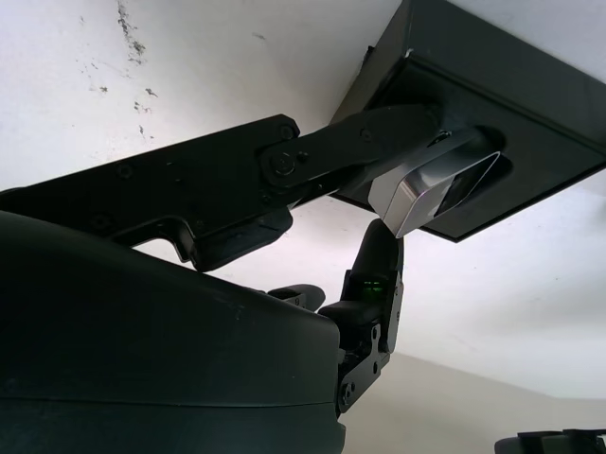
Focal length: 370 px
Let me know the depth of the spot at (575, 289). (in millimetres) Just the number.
309

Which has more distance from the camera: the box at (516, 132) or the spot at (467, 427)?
spot at (467, 427)

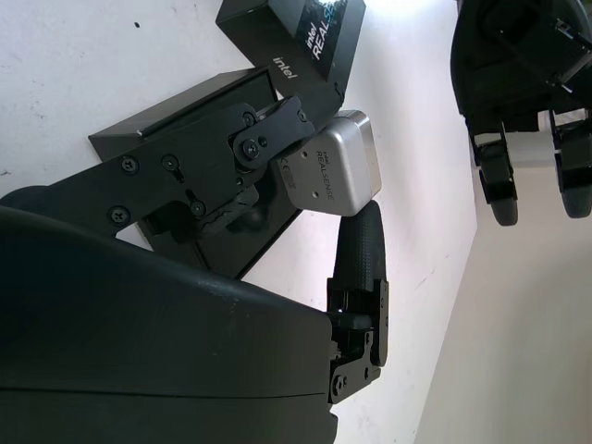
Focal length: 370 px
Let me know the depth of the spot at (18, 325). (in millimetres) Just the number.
44

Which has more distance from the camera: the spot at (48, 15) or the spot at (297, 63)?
spot at (297, 63)

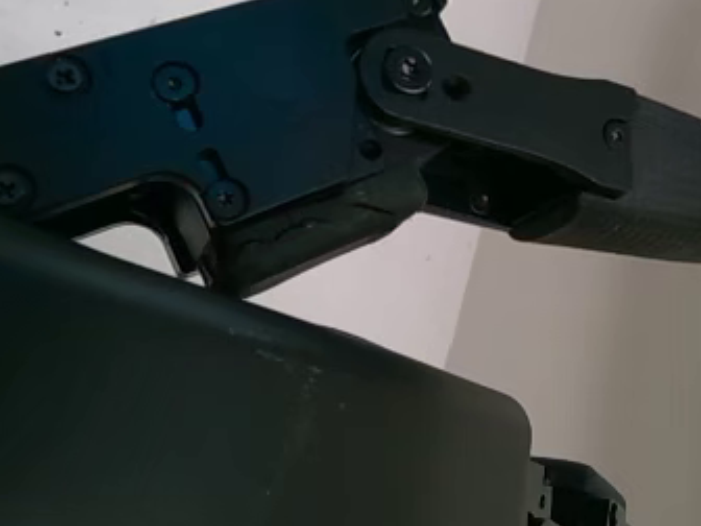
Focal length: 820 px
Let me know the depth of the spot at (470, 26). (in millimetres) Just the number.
641

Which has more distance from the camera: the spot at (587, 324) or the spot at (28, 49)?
spot at (587, 324)

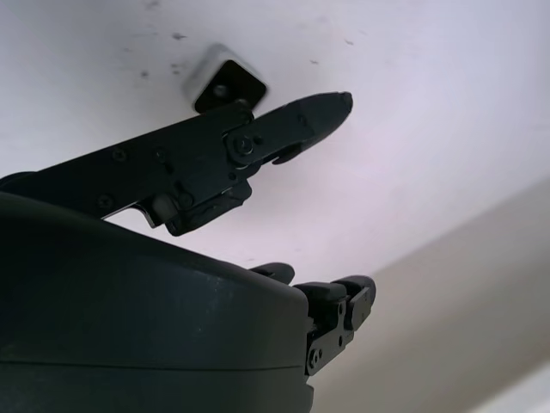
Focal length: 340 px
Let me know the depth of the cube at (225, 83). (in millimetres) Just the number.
223

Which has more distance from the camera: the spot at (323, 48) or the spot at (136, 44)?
spot at (323, 48)

